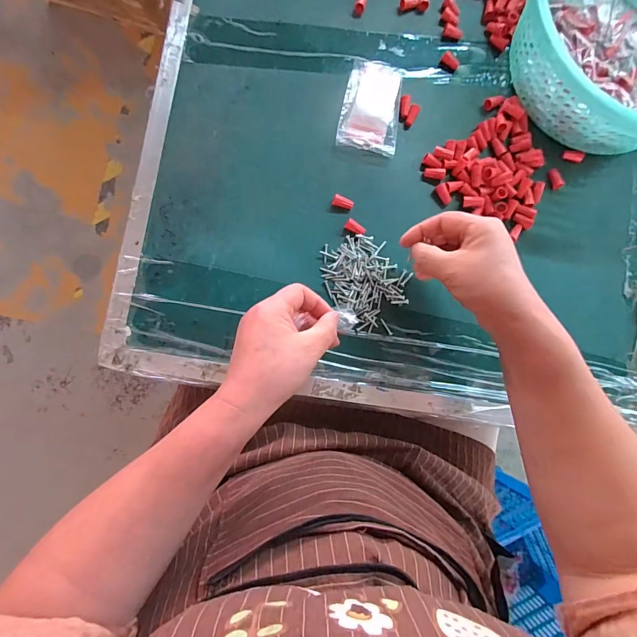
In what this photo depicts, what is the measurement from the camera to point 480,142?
426 mm

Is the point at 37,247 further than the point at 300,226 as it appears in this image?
Yes

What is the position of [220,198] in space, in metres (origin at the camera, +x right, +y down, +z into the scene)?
(-0.106, -0.130, 0.398)

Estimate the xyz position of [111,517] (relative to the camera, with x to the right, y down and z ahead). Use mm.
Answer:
(-138, 133, 245)

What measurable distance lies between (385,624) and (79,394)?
3.758 ft

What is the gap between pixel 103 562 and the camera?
0.776 ft

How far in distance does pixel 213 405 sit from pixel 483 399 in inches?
11.17

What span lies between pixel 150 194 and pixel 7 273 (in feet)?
3.44

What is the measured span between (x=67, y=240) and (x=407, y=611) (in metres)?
1.26

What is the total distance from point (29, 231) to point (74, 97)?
44.8 centimetres

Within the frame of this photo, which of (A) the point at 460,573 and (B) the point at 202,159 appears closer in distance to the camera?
(A) the point at 460,573

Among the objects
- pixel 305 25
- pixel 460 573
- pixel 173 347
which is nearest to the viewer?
pixel 460 573

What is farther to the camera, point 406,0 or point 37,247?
point 37,247

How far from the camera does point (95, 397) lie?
107.2cm

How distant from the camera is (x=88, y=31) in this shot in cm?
114.3

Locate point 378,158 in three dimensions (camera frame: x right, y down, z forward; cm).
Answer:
(6.7, -17.8, 41.0)

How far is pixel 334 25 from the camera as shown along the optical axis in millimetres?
434

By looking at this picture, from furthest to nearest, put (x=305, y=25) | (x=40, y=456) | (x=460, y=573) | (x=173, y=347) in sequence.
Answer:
(x=40, y=456) > (x=305, y=25) > (x=173, y=347) > (x=460, y=573)

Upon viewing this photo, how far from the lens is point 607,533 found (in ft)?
0.87

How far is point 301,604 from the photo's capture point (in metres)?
0.19

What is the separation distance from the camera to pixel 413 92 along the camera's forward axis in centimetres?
42.9

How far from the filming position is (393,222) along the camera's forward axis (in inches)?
16.18

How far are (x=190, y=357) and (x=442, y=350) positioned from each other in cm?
26.8
